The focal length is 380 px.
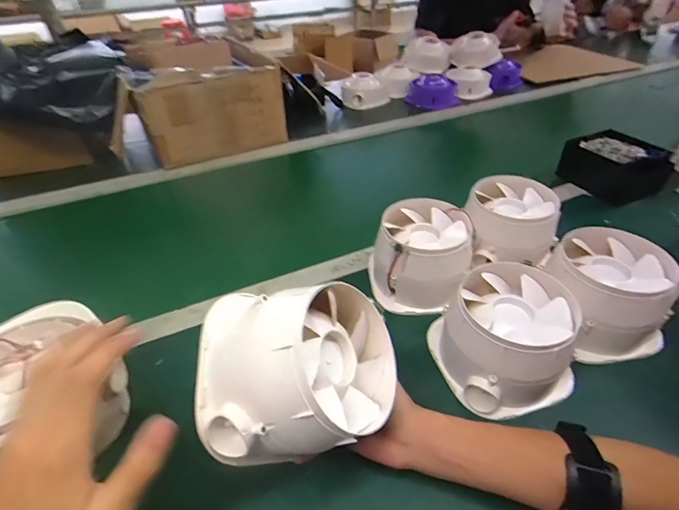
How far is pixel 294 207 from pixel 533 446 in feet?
3.125

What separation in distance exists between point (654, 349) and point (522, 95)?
0.990 meters

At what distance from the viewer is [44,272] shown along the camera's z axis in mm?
1024

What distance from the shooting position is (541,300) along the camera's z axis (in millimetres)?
421

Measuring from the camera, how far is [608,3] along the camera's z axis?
1.446 m

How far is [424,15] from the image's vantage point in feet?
4.903

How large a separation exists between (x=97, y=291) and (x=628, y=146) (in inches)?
53.98

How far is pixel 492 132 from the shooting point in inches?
48.95

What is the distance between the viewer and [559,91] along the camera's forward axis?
121.4 cm

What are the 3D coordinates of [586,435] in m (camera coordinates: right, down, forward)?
(0.208, 0.152, 0.318)

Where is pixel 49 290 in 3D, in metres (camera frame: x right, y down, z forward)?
(-0.784, 0.095, 1.024)

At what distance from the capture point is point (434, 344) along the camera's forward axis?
0.446 meters

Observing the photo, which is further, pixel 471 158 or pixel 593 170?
pixel 471 158

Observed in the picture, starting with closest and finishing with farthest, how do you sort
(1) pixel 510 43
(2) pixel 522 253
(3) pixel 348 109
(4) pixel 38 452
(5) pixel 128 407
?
1. (4) pixel 38 452
2. (5) pixel 128 407
3. (2) pixel 522 253
4. (3) pixel 348 109
5. (1) pixel 510 43

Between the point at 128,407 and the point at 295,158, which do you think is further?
the point at 295,158

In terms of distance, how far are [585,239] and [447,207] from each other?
0.172m

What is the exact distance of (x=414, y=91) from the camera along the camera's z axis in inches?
42.22

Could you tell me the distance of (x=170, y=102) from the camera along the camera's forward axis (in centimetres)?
73.4

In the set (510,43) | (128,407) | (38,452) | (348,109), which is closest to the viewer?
(38,452)

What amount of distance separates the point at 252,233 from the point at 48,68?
66.0 cm

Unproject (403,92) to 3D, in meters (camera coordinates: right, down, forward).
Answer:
(0.185, -0.473, 1.102)

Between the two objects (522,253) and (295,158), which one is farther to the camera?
(295,158)

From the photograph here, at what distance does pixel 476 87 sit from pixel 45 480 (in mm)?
1213
